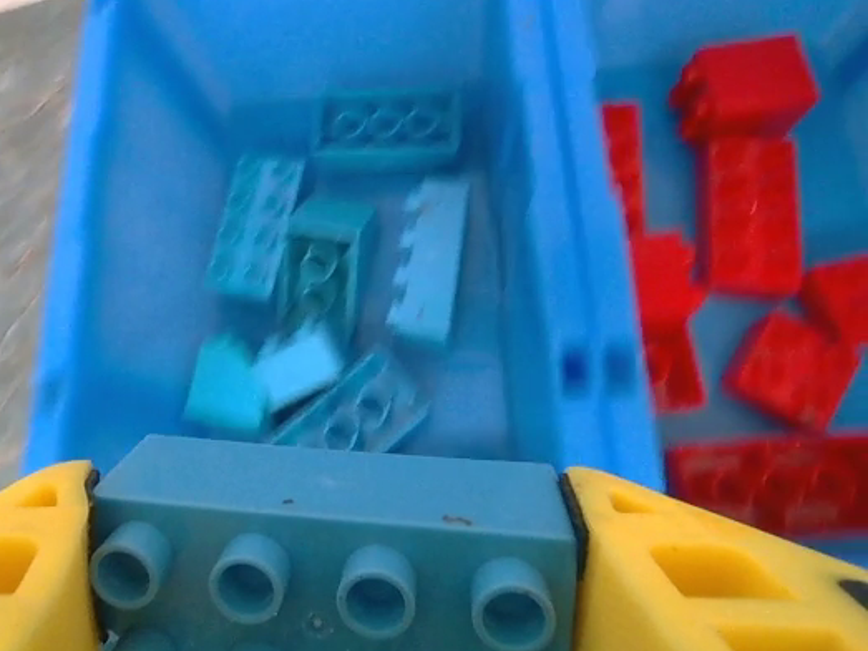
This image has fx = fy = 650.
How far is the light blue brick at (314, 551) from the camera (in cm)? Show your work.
Physical span ≈ 5.7 cm
Edge pixels: (95, 551), (578, 551)
Apparent span = 578 − 95 = 483 px
Depth = focal length × physical span / apparent span = 650 × 5.7 / 483 = 7.7 cm
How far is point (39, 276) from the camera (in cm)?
32.2
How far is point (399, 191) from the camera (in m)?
0.29
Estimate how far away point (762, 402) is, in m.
0.23
